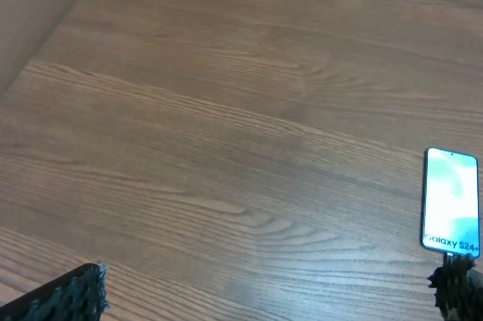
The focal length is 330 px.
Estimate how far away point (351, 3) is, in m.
0.651
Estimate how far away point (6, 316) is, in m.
0.065
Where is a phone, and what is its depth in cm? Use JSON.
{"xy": [452, 182], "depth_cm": 47.8}
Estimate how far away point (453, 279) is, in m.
0.083
